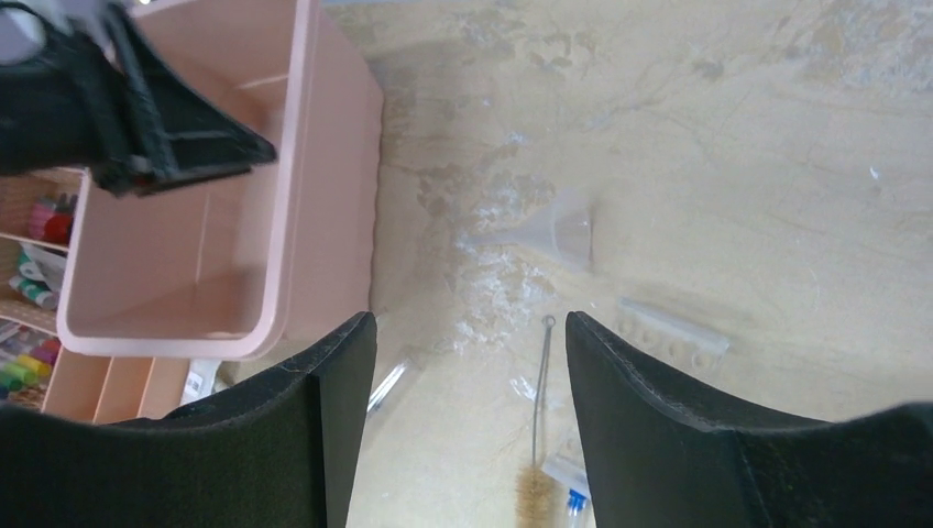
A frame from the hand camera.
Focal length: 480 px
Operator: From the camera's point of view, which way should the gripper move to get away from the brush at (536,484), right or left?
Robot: left
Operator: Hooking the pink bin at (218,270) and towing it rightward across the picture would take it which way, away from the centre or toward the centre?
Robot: toward the centre
